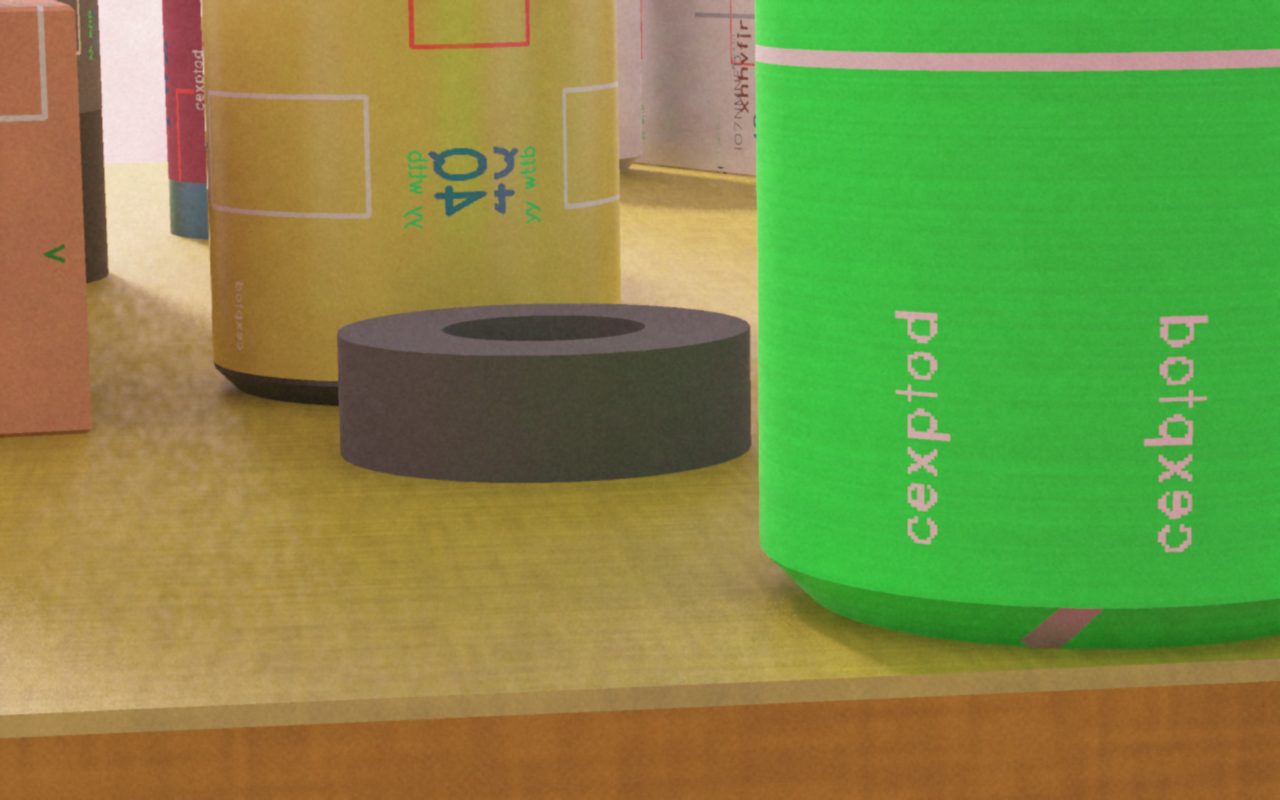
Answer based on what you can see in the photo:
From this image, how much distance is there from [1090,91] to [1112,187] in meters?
0.011

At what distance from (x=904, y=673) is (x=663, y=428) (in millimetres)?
131

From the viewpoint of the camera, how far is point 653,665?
349 millimetres

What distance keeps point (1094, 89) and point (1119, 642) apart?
0.062m

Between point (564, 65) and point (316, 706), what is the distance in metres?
0.226

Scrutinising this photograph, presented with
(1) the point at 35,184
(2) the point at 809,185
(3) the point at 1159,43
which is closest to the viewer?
(3) the point at 1159,43

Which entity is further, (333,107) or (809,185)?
(333,107)

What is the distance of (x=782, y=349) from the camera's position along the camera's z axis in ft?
1.209

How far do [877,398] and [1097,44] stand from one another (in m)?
0.047

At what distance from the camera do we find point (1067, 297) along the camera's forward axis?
342 millimetres

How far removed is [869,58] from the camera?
0.349m

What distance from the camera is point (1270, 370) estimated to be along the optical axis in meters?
0.346

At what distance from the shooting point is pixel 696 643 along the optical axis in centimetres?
35.9

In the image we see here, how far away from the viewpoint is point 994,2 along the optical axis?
1.114 feet

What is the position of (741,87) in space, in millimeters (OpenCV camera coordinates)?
(33, -102, 1023)

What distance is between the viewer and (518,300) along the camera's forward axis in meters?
0.539

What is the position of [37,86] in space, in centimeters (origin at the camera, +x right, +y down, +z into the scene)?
(-9.7, -5.0, 50.6)

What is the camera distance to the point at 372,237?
532 millimetres

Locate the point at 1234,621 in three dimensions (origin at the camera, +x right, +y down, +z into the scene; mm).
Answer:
(67, 25, 352)

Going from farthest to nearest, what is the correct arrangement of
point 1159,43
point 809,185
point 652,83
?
point 652,83, point 809,185, point 1159,43

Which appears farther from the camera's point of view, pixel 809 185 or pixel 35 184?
pixel 35 184

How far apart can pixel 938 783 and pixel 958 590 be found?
22mm

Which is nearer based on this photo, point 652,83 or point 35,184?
point 35,184
